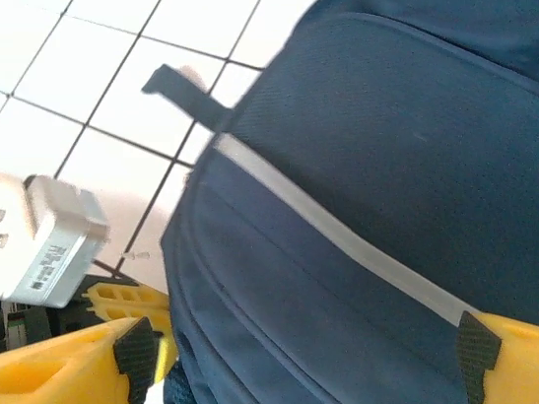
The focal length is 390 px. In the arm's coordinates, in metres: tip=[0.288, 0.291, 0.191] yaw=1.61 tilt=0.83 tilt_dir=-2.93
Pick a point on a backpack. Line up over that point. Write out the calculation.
Backpack: pixel (407, 178)
Where the gripper would land: (337, 335)
Gap right in the picture ≈ 0.035 m
Gap up in the picture ≈ 0.066 m
Picture right, in the arm's axes = (cos(yaw), sin(yaw)) = (cos(1.61), sin(1.61)) = (-0.039, 0.999)
Picture up, in the arm's axes = (-sin(yaw), cos(yaw)) = (-0.999, -0.039)
Move = gap right · picture right + gap up · picture up = 0.035 · (-0.039, 0.999) + 0.066 · (-0.999, -0.039) = (-0.067, 0.032) m
Target = tip + move = (0.288, 0.291) + (-0.067, 0.032) = (0.221, 0.323) m
Distance to move = √((-0.067)² + 0.032²) = 0.074 m
Lined up already (within 0.02 m)? 0.074 ≥ 0.02, so no
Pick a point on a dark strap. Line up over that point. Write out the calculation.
Dark strap: pixel (168, 83)
Where the gripper would land: (337, 335)
Gap right in the picture ≈ -0.150 m
Gap up in the picture ≈ 0.212 m
Picture right, in the arm's axes = (cos(yaw), sin(yaw)) = (cos(1.61), sin(1.61)) = (-0.039, 0.999)
Picture up, in the arm's axes = (-sin(yaw), cos(yaw)) = (-0.999, -0.039)
Move = gap right · picture right + gap up · picture up = -0.150 · (-0.039, 0.999) + 0.212 · (-0.999, -0.039) = (-0.206, -0.158) m
Target = tip + move = (0.288, 0.291) + (-0.206, -0.158) = (0.082, 0.133) m
Distance to move = √((-0.206)² + (-0.158)²) = 0.260 m
Lined up already (within 0.02 m)? 0.260 ≥ 0.02, so no
